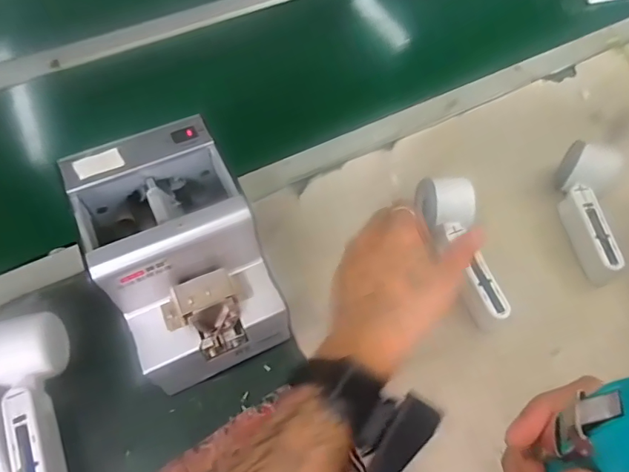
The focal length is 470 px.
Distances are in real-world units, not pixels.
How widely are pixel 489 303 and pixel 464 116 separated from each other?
272mm

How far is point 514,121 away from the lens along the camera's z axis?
59.2 centimetres

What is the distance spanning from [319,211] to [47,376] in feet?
0.992

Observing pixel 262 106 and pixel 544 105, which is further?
pixel 262 106

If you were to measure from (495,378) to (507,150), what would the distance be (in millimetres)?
288

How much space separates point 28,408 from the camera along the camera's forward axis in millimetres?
383

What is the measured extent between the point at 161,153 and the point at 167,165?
0.047 ft

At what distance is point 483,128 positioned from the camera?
0.589 metres

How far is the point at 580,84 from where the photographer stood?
62.7cm

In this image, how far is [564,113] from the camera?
59.9cm

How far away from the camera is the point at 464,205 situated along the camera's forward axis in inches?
18.94

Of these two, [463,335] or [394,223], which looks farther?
[463,335]

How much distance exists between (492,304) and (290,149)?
612 mm

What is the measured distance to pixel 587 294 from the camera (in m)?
0.461

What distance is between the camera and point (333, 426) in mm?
286

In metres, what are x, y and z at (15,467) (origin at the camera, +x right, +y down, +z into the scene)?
(-0.226, 0.176, 0.366)

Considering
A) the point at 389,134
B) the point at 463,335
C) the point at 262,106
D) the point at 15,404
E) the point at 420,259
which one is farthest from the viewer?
the point at 262,106

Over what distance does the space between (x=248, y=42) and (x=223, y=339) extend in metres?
0.672

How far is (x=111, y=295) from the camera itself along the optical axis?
1.164 ft

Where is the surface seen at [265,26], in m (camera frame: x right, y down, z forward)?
(-0.090, -0.391, 0.881)

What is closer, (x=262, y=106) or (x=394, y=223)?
(x=394, y=223)

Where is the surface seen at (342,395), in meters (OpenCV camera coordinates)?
(0.017, 0.099, 0.290)

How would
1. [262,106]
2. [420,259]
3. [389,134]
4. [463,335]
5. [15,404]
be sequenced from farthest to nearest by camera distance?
[262,106] > [389,134] > [463,335] > [15,404] > [420,259]
